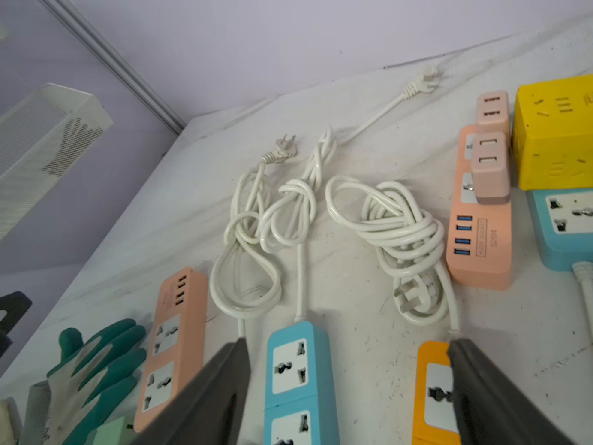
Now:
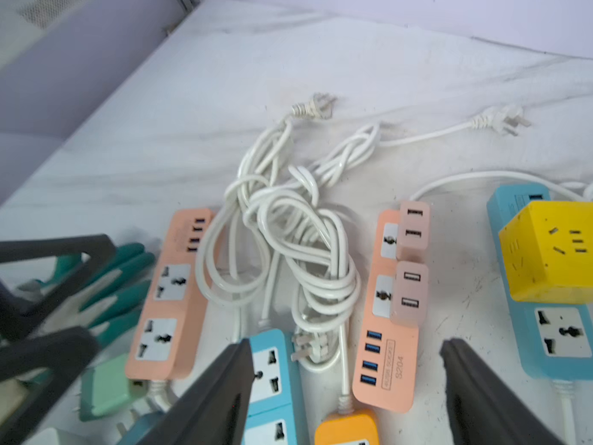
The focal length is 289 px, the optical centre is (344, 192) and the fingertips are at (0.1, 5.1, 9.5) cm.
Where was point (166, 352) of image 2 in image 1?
[168, 392]
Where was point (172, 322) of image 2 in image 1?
[170, 366]
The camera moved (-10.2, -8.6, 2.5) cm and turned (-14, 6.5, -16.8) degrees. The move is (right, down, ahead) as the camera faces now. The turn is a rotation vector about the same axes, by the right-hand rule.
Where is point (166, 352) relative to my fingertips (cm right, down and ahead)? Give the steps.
Match in image 1: (168, 392)
Lens distortion: small
Without the rotation = (168, 392) rotated by (14, -6.5, 16.8) degrees = (102, 254)
Parallax in y = 254 - 352 = -98 px
Pixels from centre = 254 - 192 = 62 px
Depth = (focal length * move down - pixels from centre * move ahead) / parallax = (289 * (-8.6) - 62 * 2.5) / (-98) = (-2485.4 - 155) / (-98) = -2640.4 / (-98) = 26.9 cm
Right of the camera ~ -16.6 cm
Down from the camera ~ 13.9 cm
From the fingertips = (right, down, depth) - fingertips = (-16.6, 13.9, 26.9) - (0.1, 5.1, 9.5) = (-16.7, 8.8, 17.4) cm
If I closed now, would that point be between the fingertips? no
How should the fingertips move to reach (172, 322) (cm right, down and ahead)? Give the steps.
Match in image 1: (170, 366)
Lens distortion: small
Without the rotation = (170, 366) rotated by (14, -6.5, 16.8) degrees = (107, 232)
Parallax in y = 232 - 322 = -90 px
Pixels from centre = 232 - 192 = 40 px
Depth = (focal length * move down - pixels from centre * move ahead) / parallax = (289 * (-8.6) - 40 * 2.5) / (-90) = (-2485.4 - 100) / (-90) = -2585.4 / (-90) = 28.7 cm
Right of the camera ~ -17.1 cm
Down from the camera ~ 12.1 cm
From the fingertips = (right, down, depth) - fingertips = (-17.1, 12.1, 28.7) - (0.1, 5.1, 9.5) = (-17.2, 7.0, 19.2) cm
If I closed now, would that point be between the fingertips? no
